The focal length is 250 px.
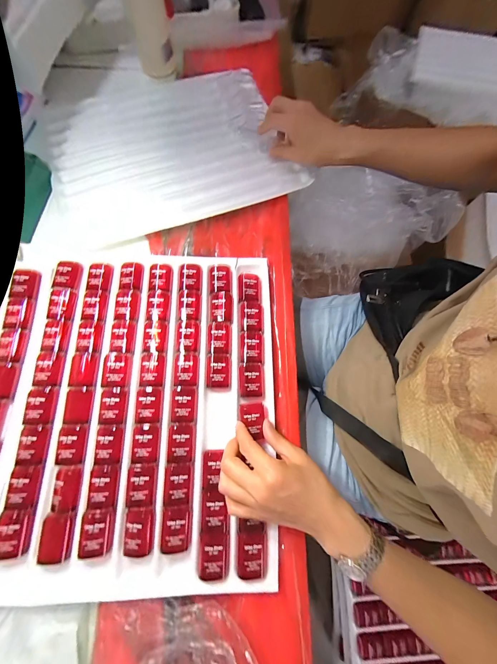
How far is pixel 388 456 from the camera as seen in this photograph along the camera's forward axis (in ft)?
0.91

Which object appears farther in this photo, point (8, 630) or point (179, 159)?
point (179, 159)

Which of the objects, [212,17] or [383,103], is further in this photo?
[383,103]

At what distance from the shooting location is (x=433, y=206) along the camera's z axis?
63.4 cm

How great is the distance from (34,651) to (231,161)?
65.2 centimetres

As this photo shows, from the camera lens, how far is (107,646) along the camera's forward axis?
0.25m

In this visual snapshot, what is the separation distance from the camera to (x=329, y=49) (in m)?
0.98

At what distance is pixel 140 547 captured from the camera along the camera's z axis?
0.842 feet

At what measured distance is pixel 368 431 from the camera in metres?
0.30

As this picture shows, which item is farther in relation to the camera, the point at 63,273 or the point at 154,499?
the point at 63,273

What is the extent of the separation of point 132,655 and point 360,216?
83.4 cm

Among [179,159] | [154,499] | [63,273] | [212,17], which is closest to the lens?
[154,499]

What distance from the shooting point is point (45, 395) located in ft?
0.97

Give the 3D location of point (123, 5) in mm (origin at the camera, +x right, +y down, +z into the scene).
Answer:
(-208, -543, 418)

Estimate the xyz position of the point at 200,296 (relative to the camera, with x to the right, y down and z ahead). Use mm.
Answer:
(-66, -49, 345)

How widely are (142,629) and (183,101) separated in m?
0.75

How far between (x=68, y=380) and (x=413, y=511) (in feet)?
1.44

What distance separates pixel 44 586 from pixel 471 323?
468mm

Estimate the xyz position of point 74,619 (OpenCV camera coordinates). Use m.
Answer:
(-0.181, 0.299, 0.262)

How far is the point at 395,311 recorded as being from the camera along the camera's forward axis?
0.32 m

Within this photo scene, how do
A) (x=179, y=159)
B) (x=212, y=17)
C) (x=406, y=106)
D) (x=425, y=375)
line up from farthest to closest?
(x=406, y=106) → (x=212, y=17) → (x=179, y=159) → (x=425, y=375)

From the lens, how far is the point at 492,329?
18.7 cm

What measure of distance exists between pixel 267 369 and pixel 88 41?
697 millimetres
